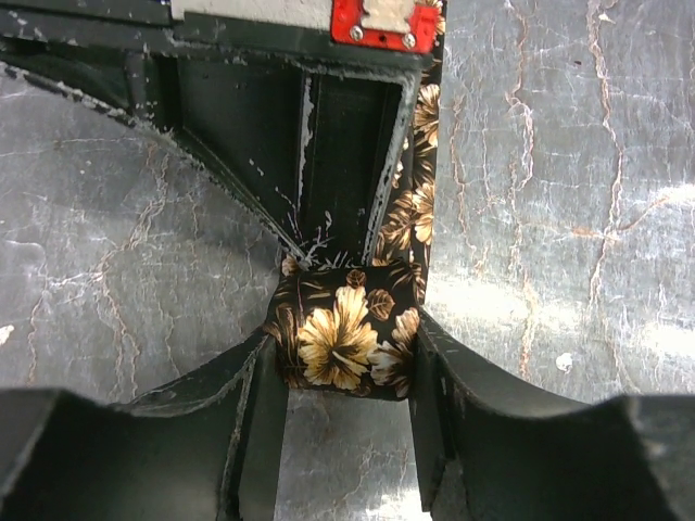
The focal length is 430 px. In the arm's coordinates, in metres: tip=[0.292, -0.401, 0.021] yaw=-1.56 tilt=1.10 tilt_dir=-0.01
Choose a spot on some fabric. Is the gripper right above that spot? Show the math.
Fabric: pixel (343, 325)
Going straight down, the gripper lands at: (349, 315)
Gap right in the picture ≈ -0.003 m
Gap up in the picture ≈ -0.006 m
Picture right, in the arm's axes = (cos(yaw), sin(yaw)) = (cos(-1.56), sin(-1.56)) = (0.011, -1.000)
Picture up, in the arm's axes = (-sin(yaw), cos(yaw)) = (1.000, 0.011)
Move = gap right * picture right + gap up * picture up = -0.003 * (0.011, -1.000) + (-0.006) * (1.000, 0.011) = (-0.006, 0.003) m
Goal = tip + move = (0.292, -0.401) + (-0.006, 0.003) = (0.286, -0.398) m
Distance to move = sqrt((-0.006)^2 + 0.003^2) = 0.007 m
Lined up (within 0.02 m)? 0.007 < 0.02, so yes
